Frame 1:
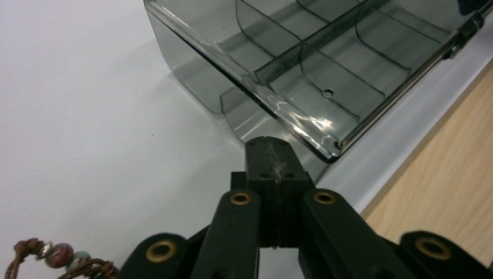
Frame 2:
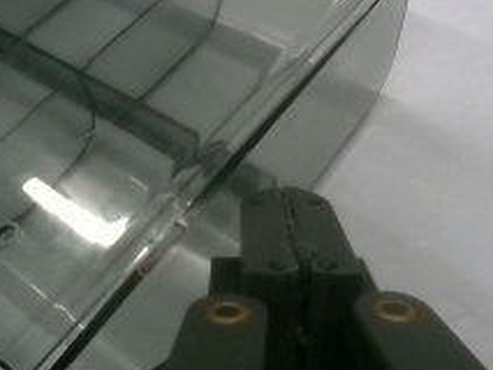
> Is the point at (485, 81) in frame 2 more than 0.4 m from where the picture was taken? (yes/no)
No.
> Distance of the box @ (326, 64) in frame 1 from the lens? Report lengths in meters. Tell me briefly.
Roughly 0.17 m.
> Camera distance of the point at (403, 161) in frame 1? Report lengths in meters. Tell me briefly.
About 0.14 m from the camera.
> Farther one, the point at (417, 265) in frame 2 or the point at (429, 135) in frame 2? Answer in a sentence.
My answer is the point at (429, 135) in frame 2.
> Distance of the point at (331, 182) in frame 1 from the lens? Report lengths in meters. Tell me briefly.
Somewhere near 0.13 m.
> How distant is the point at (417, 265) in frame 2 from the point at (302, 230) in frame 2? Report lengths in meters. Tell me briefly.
Roughly 0.06 m.
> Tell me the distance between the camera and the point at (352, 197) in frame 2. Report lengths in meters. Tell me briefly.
Roughly 0.14 m.
